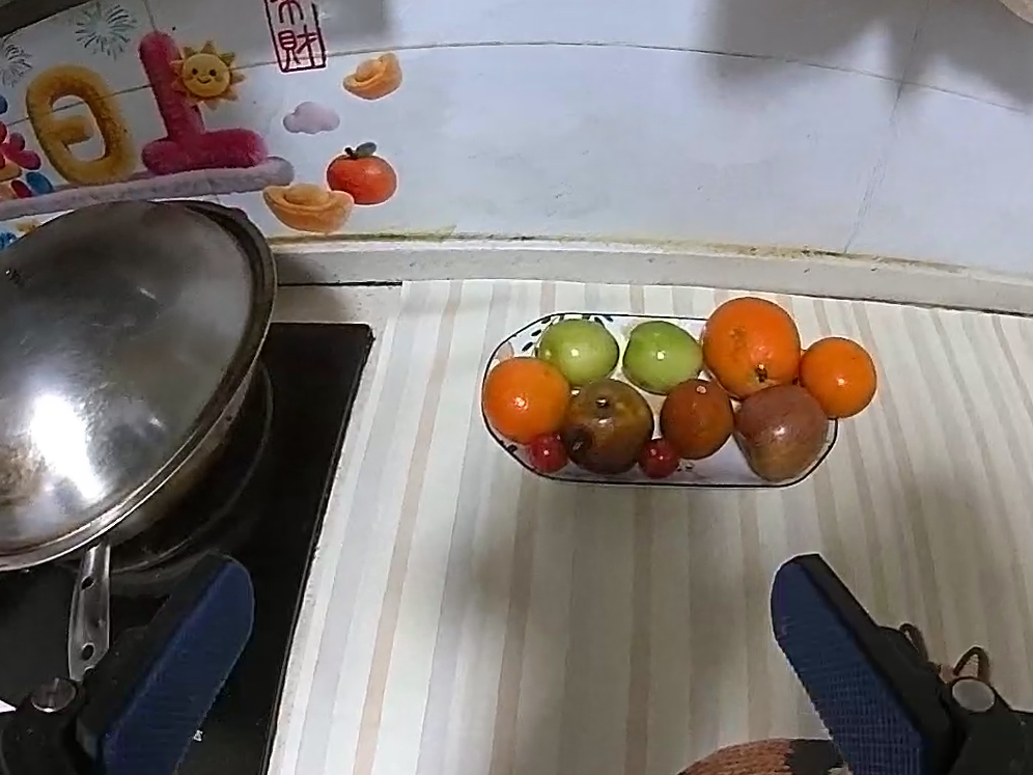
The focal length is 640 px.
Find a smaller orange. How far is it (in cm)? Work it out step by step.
Location: (524, 392)
Opposite edges: (481, 398), (570, 398)
Size in pixels = 570 - 481 = 89 px
Physical size: about 6.1 cm
Distance from the camera = focal length * physical size / size in pixels = 640 * 6.1 / 89 = 43.9 cm
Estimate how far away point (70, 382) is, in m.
0.301
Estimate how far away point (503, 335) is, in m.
0.542
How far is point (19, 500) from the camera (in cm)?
26.5
